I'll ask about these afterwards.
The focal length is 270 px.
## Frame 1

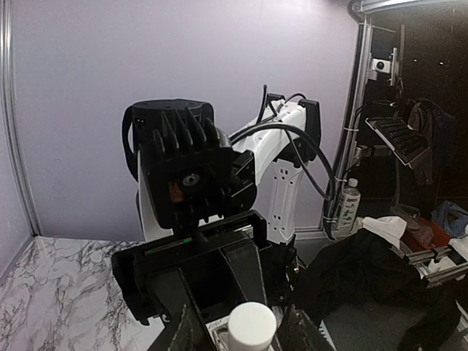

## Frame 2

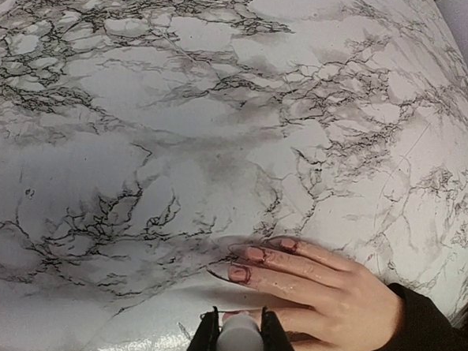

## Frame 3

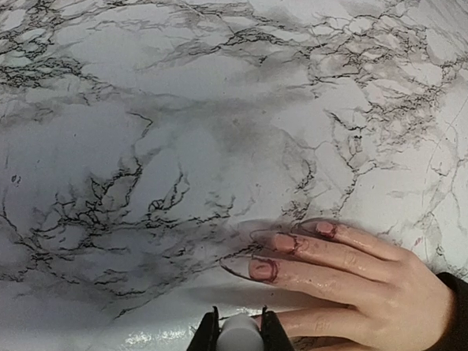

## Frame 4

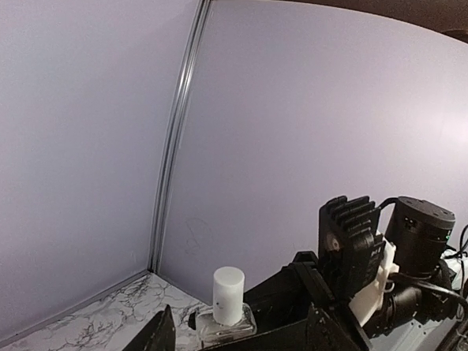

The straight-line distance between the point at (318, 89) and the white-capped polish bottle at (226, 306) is 61.3 centimeters.
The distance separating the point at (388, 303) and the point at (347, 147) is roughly 48.6 centimeters.
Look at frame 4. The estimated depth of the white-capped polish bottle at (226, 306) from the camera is 12.6 centimeters.
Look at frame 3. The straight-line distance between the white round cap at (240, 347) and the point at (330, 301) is 10.0 centimeters.
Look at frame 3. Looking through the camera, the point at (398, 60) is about 19.7 centimeters away.
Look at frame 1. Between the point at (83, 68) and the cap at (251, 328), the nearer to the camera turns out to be the cap at (251, 328).
